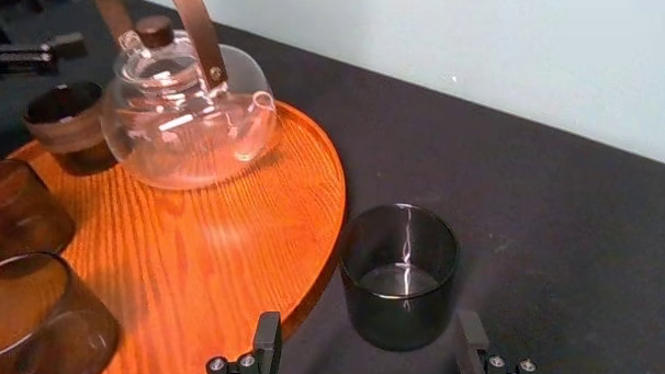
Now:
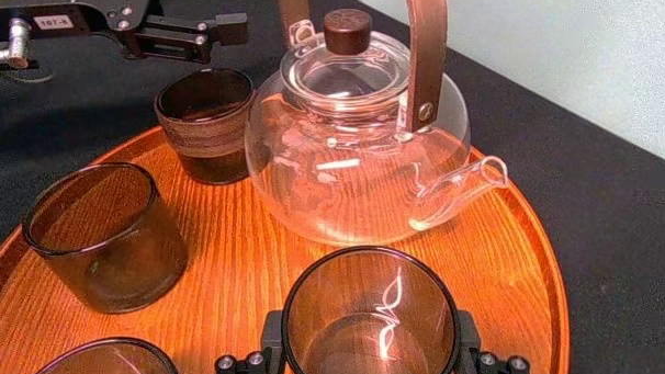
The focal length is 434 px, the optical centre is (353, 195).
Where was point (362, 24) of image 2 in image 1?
[163, 25]
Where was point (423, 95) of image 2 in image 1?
[209, 62]
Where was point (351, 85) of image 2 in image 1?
[169, 68]
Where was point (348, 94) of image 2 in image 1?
[167, 74]
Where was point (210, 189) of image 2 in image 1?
[87, 178]
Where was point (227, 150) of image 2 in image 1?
[93, 142]
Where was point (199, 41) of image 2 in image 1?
[45, 58]
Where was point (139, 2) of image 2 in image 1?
out of view
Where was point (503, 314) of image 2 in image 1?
[311, 203]
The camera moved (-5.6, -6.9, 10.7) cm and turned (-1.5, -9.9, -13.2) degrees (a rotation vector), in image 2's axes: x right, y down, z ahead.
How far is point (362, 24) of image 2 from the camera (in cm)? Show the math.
In image 1: (163, 25)
Lens distortion: small
With the camera's turn undone = (163, 25) rotated by (1.5, 9.9, 13.2) degrees = (287, -8)
Shift in x = 287 - 362 = -75 px
Pixels from centre = 287 - 353 = -66 px
Depth = (focal length · move right - pixels from centre · move ahead) / shift = (434 · (-5.6) - (-66) · 10.7) / (-75) = (-2430.4 - (-706.2)) / (-75) = -1724.2 / (-75) = 23.0 cm
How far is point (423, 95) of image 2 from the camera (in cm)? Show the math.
In image 1: (209, 62)
Lens distortion: small
With the camera's turn undone = (209, 62) rotated by (1.5, 9.9, 13.2) degrees = (321, 34)
Shift in x = 321 - 423 = -102 px
Pixels from centre = 321 - 353 = -32 px
Depth = (focal length · move right - pixels from centre · move ahead) / shift = (434 · (-5.6) - (-32) · 10.7) / (-102) = (-2430.4 - (-342.4)) / (-102) = -2088 / (-102) = 20.5 cm
